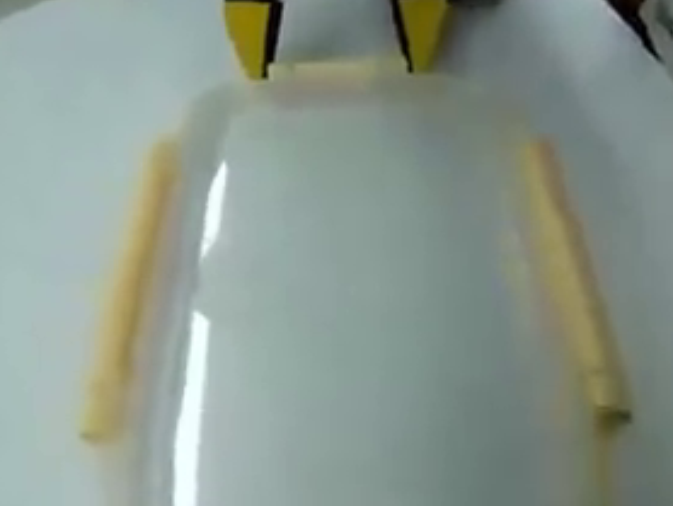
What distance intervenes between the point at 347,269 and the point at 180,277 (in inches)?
2.21

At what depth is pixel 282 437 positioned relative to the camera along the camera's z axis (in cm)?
13.2

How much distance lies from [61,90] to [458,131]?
22.0 centimetres

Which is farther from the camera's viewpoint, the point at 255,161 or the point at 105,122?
the point at 105,122

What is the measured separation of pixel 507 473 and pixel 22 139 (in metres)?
0.271

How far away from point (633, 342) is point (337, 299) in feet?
0.323

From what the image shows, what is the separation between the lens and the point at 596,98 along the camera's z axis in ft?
0.750

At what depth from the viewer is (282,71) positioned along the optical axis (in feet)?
0.762

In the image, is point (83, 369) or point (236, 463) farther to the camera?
point (83, 369)

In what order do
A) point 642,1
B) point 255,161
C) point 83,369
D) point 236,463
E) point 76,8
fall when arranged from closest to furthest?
point 236,463 < point 83,369 < point 255,161 < point 76,8 < point 642,1

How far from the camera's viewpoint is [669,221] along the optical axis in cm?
17.8

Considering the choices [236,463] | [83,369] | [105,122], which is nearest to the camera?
[236,463]

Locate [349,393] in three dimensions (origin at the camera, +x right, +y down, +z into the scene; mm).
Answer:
(4, 39, 139)

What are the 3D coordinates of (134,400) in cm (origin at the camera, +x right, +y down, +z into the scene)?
(-6.1, 4.2, 14.0)

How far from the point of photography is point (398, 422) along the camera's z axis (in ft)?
0.437

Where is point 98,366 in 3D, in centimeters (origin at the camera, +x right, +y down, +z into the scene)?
(-7.5, 3.2, 14.5)

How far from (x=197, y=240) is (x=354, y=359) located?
72 millimetres

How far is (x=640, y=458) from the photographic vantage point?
0.401 ft

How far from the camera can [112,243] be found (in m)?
0.180

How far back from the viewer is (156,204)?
0.604ft

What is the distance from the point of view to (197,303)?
0.525 feet

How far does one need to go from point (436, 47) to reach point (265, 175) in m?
0.126

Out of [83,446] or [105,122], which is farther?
[105,122]
